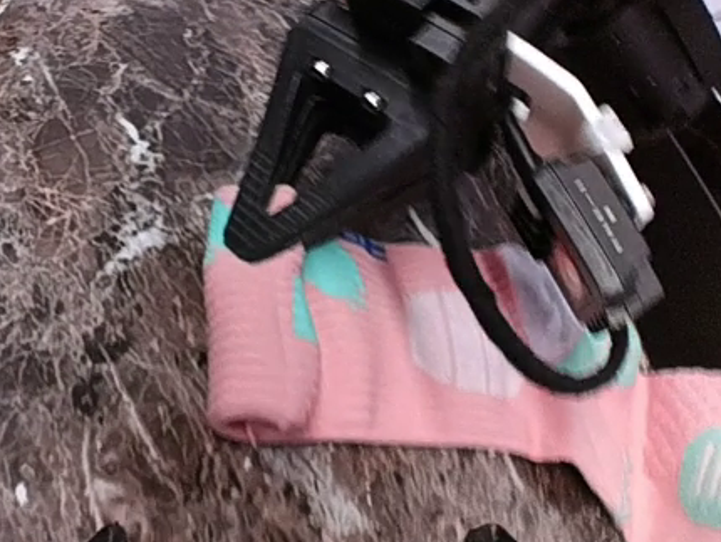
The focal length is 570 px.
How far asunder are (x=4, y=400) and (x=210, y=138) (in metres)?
0.133

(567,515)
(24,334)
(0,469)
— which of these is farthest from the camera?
(567,515)

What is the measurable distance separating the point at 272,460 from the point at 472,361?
8.1cm

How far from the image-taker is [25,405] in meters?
0.133

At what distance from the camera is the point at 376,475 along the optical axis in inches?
6.83

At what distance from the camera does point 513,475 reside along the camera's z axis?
199 millimetres

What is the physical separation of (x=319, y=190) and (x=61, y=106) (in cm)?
11.2

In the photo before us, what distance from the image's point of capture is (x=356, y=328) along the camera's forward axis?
0.609ft

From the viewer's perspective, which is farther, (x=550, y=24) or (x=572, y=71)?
(x=572, y=71)

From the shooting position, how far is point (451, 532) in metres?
0.174

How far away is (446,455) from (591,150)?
111 mm

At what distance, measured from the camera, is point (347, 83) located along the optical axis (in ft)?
0.568

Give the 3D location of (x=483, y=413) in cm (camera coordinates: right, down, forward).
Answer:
(4.4, 5.0, 19.8)

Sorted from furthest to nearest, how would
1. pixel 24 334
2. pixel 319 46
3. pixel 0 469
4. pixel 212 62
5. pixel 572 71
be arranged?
pixel 212 62
pixel 572 71
pixel 319 46
pixel 24 334
pixel 0 469

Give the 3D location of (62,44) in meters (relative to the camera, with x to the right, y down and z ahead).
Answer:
(-0.129, -0.100, 0.215)

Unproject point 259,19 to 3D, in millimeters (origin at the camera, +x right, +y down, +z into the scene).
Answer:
(-54, -140, 296)

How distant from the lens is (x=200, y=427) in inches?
6.11

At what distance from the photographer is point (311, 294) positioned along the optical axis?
0.182 meters

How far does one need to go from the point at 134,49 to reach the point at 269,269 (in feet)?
0.449

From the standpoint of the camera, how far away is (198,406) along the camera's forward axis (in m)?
0.159

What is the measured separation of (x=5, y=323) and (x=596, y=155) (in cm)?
18.2

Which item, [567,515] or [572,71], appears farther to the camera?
[572,71]

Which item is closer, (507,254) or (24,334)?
(24,334)
